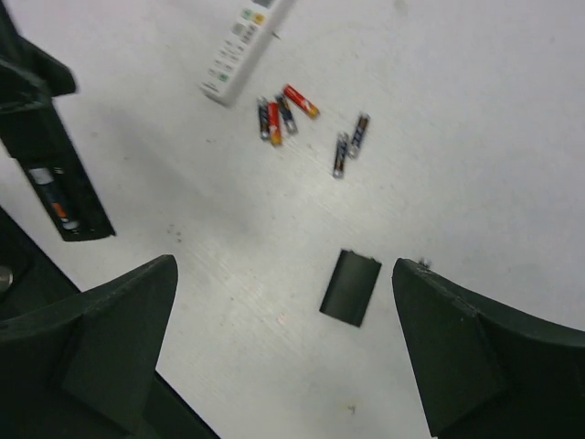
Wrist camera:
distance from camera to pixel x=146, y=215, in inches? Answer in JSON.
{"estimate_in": 15}
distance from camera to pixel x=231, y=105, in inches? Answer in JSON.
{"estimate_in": 15}
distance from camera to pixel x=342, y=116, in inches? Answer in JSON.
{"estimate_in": 14}
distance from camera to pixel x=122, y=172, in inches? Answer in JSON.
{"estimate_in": 16}
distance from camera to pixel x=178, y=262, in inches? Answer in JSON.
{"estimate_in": 15}
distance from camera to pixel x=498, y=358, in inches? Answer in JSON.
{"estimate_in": 3}
